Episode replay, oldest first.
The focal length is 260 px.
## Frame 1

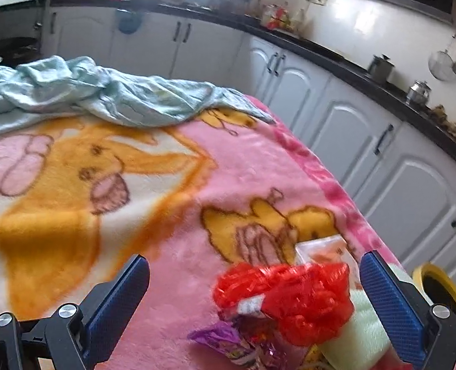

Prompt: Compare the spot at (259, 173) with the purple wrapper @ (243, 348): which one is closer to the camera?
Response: The nearer one is the purple wrapper @ (243, 348).

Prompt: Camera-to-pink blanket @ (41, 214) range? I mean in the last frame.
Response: I'd estimate 8.6 inches.

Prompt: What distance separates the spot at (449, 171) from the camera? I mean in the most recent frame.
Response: The spot at (449, 171) sits about 23.4 inches away.

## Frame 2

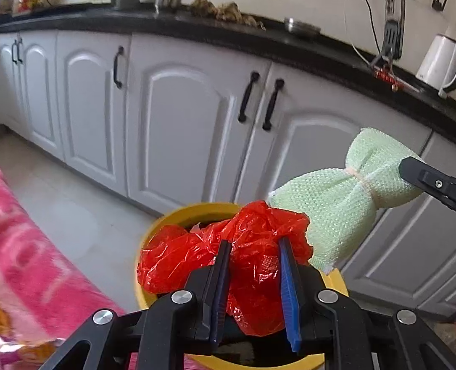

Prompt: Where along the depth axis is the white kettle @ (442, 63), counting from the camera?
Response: I'd estimate 22.9 inches.

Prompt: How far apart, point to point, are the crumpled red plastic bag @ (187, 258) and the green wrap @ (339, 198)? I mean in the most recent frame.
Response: Close to 5.0 inches.

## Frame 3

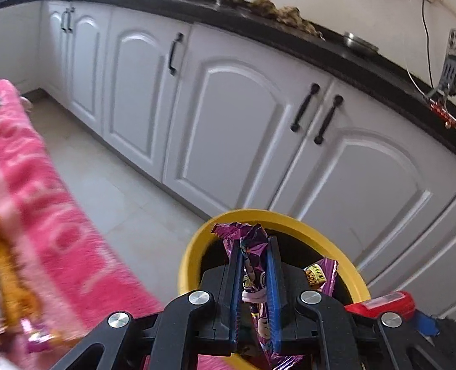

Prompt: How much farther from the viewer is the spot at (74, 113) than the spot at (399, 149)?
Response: Looks like 27.0 inches.

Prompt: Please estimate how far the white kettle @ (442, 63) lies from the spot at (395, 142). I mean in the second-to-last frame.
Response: My estimate is 31.4 inches.

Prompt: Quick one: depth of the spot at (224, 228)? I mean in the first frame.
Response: Roughly 11.7 inches from the viewpoint.

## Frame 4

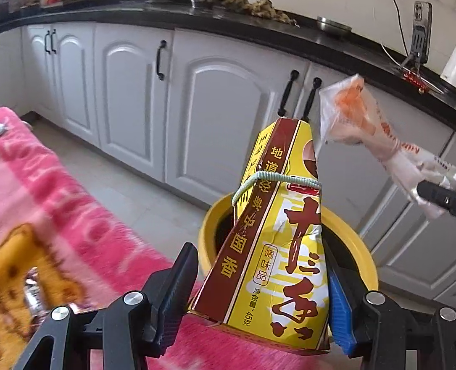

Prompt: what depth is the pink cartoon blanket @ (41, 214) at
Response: Maybe 10.3 inches.

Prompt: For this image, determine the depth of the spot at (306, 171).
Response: It's 4.7 inches away.

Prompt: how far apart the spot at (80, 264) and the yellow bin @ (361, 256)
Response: Roughly 15.8 inches.

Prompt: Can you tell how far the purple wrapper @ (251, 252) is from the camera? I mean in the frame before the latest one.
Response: About 4.6 inches.

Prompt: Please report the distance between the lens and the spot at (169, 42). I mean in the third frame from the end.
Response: About 22.3 inches.

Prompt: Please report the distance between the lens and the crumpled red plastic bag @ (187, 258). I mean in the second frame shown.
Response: It's roughly 5.0 inches from the lens.

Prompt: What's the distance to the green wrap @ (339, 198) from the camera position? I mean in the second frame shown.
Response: Its depth is about 7.4 inches.

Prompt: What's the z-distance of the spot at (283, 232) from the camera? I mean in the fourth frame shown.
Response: Estimated at 3.9 inches.

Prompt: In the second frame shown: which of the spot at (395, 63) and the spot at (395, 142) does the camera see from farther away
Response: the spot at (395, 63)

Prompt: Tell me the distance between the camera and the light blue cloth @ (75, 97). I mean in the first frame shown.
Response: Roughly 14.9 inches from the viewpoint.

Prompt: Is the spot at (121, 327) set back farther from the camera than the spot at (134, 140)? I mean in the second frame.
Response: no

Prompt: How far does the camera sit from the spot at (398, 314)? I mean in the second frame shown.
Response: 2.4 inches or so.

